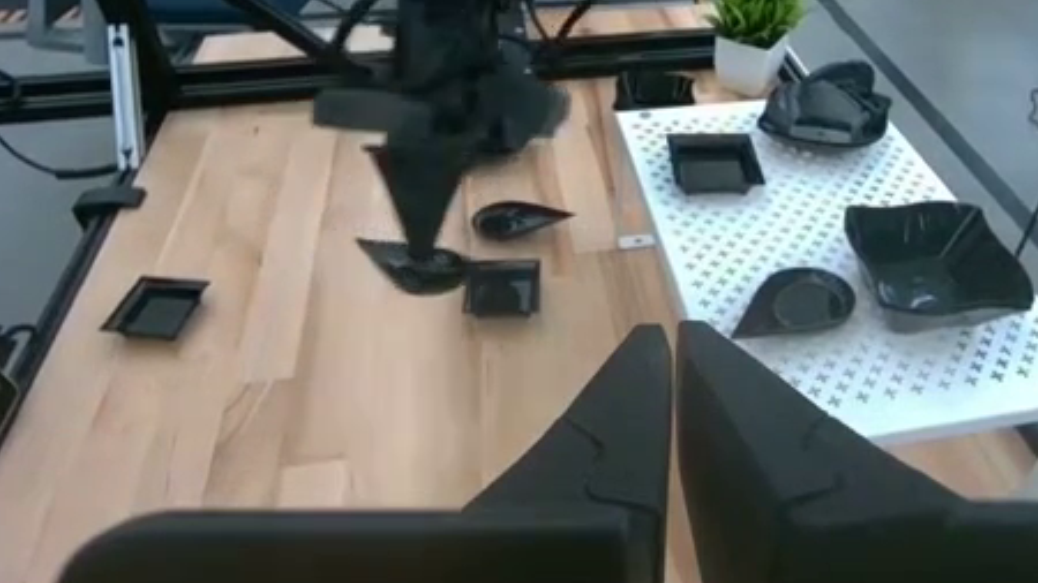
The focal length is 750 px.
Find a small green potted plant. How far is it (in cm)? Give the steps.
Pixel: (755, 17)
Edge pixels: (716, 6), (786, 36)
Size in the image = sqrt((786 - 716)^2 + (36 - 6)^2) = 76 px
True size ≈ 8.4 cm
Depth = focal length * true size / size in the image = 750 * 8.4 / 76 = 82.9 cm
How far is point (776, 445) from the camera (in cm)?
6.8
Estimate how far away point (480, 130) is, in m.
0.453
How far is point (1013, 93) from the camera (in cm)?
260.9
